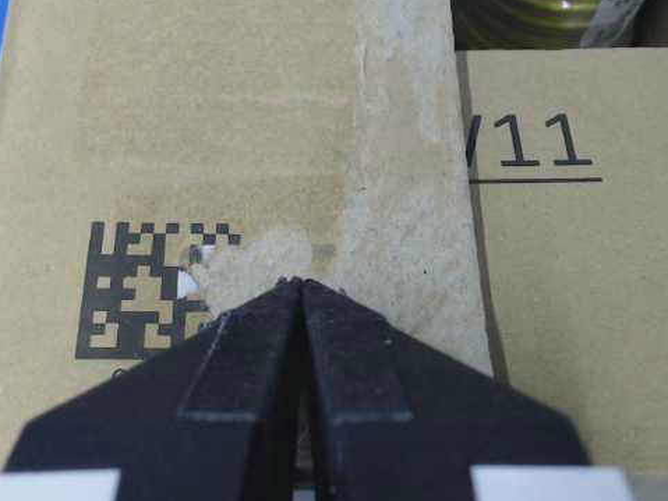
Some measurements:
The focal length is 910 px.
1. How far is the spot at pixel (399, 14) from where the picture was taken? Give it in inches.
The camera is 8.6 in from the spot at pixel (399, 14).
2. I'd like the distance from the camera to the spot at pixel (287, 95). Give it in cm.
The depth is 20.6 cm.
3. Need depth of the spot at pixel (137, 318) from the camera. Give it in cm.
It's roughly 17.6 cm from the lens.
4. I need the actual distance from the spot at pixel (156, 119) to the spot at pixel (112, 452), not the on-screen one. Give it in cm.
approx 12.4 cm
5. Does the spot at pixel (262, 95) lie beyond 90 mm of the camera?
Yes
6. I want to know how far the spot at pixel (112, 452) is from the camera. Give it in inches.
It's roughly 3.5 in from the lens.
